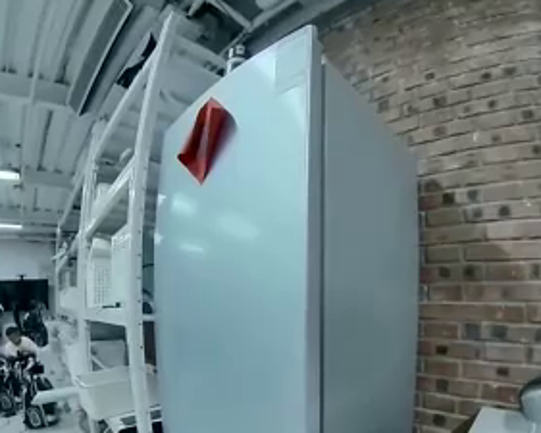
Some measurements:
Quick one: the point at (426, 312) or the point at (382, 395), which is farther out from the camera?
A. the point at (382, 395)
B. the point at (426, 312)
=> B
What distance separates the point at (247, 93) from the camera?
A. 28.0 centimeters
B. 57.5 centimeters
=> B
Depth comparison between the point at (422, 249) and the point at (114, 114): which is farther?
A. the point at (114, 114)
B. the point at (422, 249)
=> A
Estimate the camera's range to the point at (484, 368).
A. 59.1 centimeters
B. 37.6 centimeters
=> A
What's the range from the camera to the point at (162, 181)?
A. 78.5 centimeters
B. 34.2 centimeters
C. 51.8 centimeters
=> A
